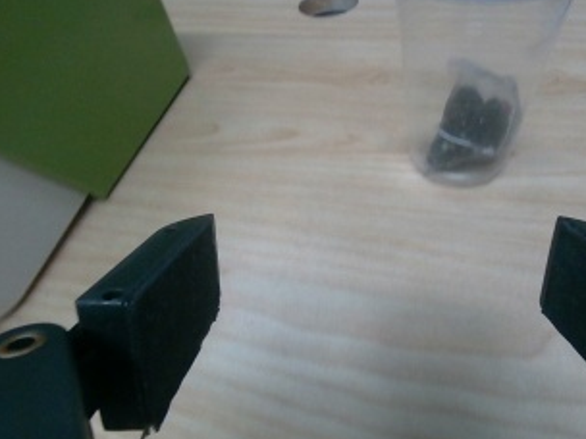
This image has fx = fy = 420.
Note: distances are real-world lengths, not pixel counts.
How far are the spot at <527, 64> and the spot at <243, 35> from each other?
About 9.6 inches.
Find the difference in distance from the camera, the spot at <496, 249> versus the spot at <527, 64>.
1.1 inches, approximately.
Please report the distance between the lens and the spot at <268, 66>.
I'd estimate 11.6 inches.
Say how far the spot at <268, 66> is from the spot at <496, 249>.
approx 7.9 inches
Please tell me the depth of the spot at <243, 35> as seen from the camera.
Close to 13.1 inches.
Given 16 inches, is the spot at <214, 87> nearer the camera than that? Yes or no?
yes
